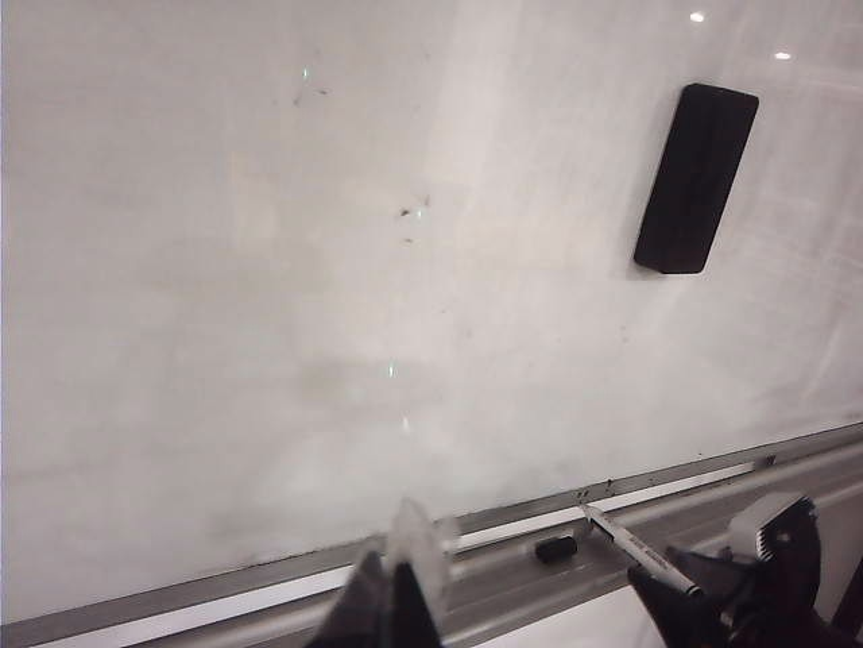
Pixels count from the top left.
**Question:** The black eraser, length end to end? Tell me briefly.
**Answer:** 12.3 centimeters end to end.

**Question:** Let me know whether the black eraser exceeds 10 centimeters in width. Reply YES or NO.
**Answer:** NO

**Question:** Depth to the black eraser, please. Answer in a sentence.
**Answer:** I'd estimate 41.1 centimeters.

